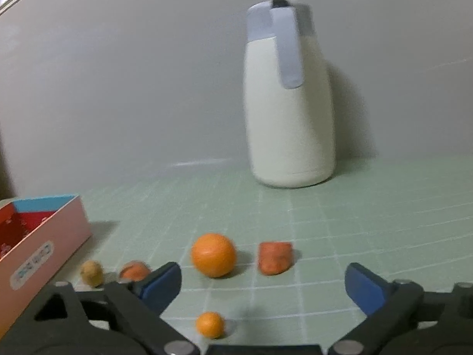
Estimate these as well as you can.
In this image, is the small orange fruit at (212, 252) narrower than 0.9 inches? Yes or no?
No

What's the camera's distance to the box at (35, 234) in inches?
The estimated depth of the box at (35, 234) from the camera is 8.9 inches.

